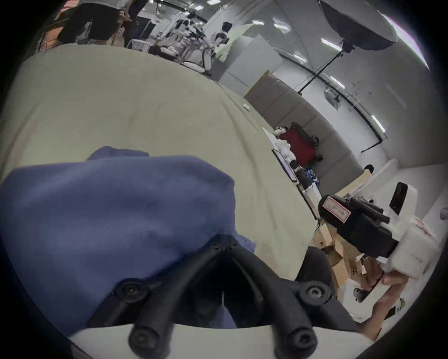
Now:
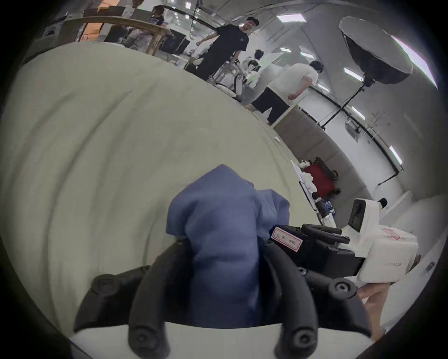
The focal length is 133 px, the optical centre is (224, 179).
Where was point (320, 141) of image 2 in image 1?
[297, 106]
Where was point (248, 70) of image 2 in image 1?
[216, 44]
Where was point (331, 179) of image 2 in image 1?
[311, 145]
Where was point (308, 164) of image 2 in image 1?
[284, 131]
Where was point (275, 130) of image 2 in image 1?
[245, 98]
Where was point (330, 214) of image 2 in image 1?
[314, 183]
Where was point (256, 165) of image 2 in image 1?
[198, 132]
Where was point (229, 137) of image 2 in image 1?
[162, 104]
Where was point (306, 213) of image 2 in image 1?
[281, 186]
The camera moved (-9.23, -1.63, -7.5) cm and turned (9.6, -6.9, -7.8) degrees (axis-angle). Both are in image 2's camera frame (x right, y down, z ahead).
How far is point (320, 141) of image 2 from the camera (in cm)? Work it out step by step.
Same point in image 1: (297, 106)
Lens distortion: too large to triangulate
Depth by eye ≈ 84.9 cm
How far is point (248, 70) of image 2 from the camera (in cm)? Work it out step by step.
Same point in image 1: (216, 44)
Lens distortion: too large to triangulate
Depth by eye ≈ 210.2 cm
